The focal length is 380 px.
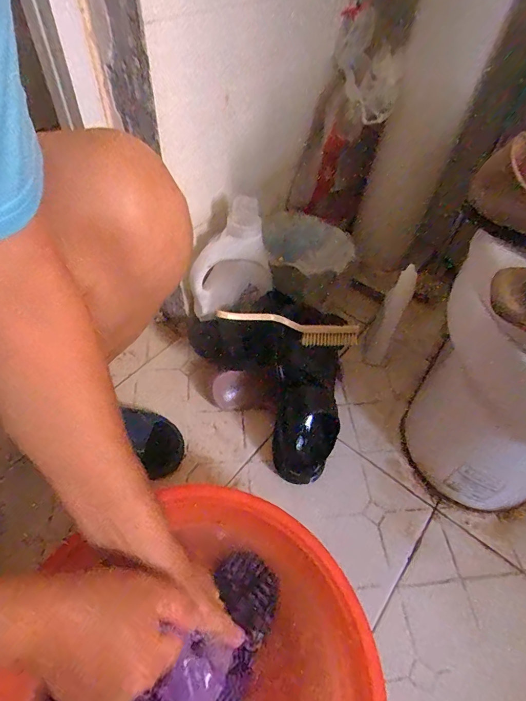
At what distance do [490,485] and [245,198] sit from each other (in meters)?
0.596

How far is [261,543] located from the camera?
0.480 m

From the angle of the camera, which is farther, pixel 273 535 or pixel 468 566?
pixel 468 566

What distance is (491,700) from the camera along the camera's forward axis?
0.491 m

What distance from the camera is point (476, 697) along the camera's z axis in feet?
1.613

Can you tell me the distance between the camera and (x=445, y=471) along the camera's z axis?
0.629 meters

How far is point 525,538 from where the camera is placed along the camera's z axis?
62.4cm

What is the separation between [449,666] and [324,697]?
215mm

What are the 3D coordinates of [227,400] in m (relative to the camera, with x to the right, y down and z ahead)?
(-0.066, 0.093, 0.708)

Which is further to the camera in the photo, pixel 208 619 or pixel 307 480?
pixel 307 480

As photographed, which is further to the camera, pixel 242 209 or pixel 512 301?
pixel 242 209

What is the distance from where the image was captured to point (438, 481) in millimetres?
645

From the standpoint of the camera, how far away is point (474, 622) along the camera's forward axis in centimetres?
54.4

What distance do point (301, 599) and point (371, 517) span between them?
21.5 cm

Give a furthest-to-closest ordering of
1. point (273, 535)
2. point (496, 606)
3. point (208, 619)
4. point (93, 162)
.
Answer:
point (496, 606) → point (273, 535) → point (208, 619) → point (93, 162)

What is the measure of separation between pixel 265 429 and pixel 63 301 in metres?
0.453

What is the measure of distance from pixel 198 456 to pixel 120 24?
24.37 inches

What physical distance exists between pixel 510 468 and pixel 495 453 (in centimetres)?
2.6

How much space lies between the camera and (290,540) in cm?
47.1

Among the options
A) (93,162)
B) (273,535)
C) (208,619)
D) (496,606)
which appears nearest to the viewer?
(93,162)

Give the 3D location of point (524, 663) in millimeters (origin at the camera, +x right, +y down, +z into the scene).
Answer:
(355, 425, 518)

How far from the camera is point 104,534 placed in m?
0.326

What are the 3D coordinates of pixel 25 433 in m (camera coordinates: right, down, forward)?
(-0.192, 0.067, 0.307)
